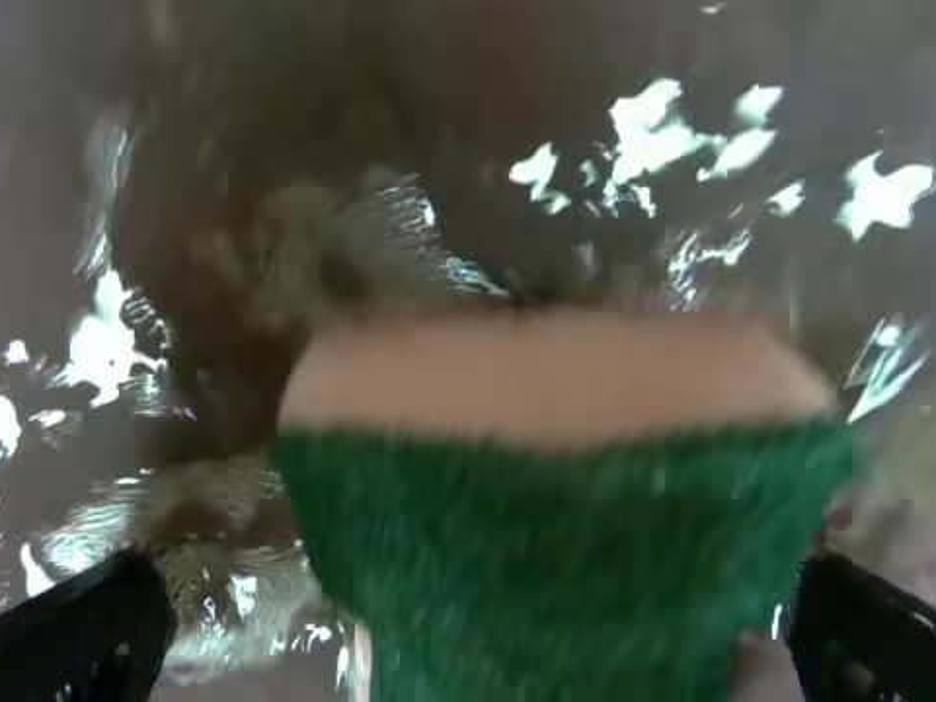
How much lateral travel brings the tool tip in line with the black tray seen at column 12, row 233? Answer: Left: 2.1 inches
Relative to the gripper, where exactly is the sponge seen at column 558, row 546: left/right, above/below, ahead/behind? Answer: Right: 0.4 inches, then up: 0.9 inches, then back: 0.7 inches
